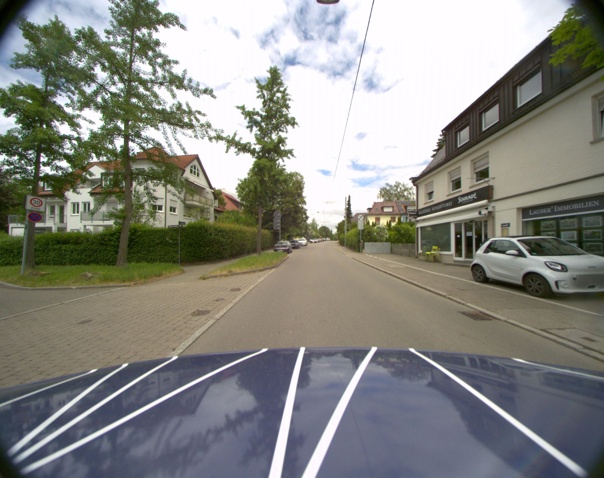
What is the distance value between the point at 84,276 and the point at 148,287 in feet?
8.69

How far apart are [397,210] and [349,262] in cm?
4555

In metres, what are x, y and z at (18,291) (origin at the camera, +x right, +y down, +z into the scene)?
(-9.83, 1.72, 7.31)

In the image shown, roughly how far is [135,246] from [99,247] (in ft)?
7.82

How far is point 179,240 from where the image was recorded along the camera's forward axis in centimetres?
1327

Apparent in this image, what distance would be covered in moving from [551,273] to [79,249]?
21249mm

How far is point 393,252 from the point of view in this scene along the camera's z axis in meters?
22.3

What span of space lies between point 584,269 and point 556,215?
395 centimetres

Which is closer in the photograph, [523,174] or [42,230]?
[523,174]

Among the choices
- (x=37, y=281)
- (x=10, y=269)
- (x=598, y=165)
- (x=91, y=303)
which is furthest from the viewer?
(x=10, y=269)

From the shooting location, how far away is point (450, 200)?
517 inches

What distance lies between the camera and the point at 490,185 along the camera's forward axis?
10155mm

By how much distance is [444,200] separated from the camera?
45.0 feet

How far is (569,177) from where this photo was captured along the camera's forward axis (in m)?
7.07

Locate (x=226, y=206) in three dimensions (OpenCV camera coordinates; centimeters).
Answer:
(-1461, -664, 4023)

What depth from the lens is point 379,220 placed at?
5453 cm

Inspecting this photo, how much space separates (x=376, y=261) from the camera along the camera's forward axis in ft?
54.1

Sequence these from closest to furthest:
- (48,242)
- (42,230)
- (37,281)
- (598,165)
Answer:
1. (598,165)
2. (37,281)
3. (48,242)
4. (42,230)

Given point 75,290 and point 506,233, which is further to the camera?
point 506,233

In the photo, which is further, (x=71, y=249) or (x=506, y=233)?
(x=71, y=249)

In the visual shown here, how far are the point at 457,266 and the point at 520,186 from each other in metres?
4.67

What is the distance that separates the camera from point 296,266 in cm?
1349

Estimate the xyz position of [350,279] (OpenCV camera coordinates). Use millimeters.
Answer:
(2091, 1681, 9316)
